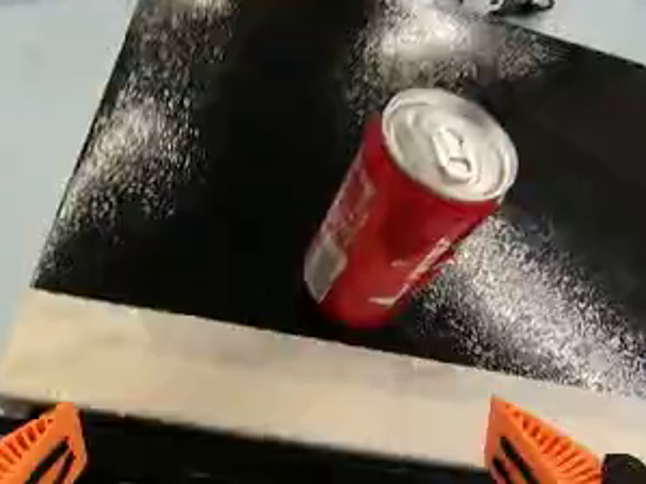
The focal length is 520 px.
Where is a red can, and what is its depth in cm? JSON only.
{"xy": [433, 167], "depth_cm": 18.4}
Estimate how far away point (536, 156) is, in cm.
37.0
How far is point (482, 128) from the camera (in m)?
0.199
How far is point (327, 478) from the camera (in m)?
0.233
